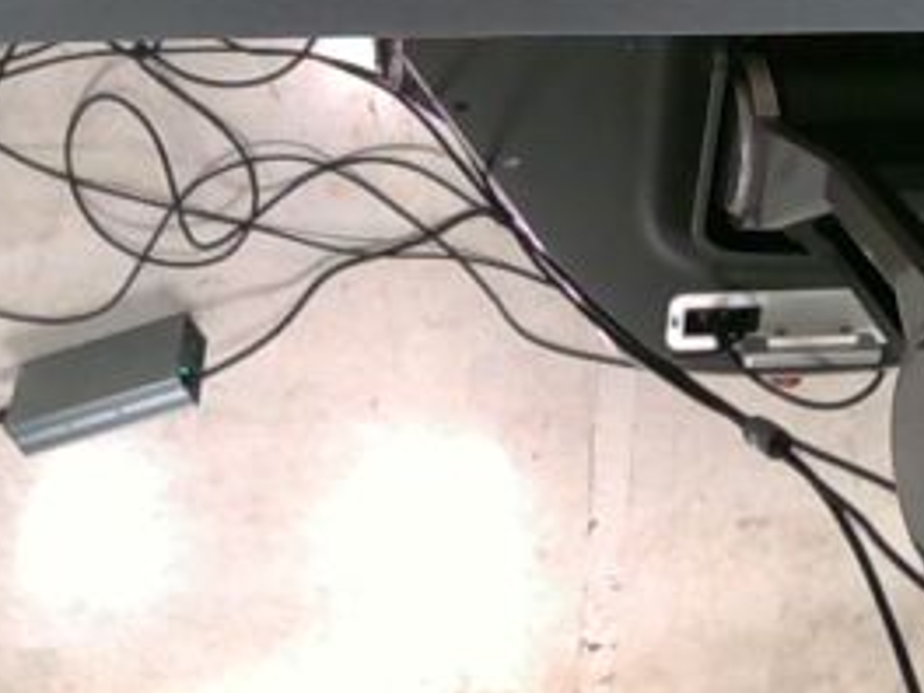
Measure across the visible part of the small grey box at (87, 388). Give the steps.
True span ≈ 22.1 cm
Endpoints: (7, 413), (205, 353)
Span in the image = √((205 - 7)² + (413 - 353)²) = 207 px
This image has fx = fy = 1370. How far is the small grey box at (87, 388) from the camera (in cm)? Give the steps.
Distance from the camera = focal length · true span / span in the image = 1370 · 22.1 / 207 = 146.3 cm
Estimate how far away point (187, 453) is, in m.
1.590
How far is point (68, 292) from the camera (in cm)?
144.2
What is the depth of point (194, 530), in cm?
167.2
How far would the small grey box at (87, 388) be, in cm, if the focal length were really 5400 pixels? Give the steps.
Distance from the camera = focal length · true span / span in the image = 5400 · 22.1 / 207 = 576.5 cm
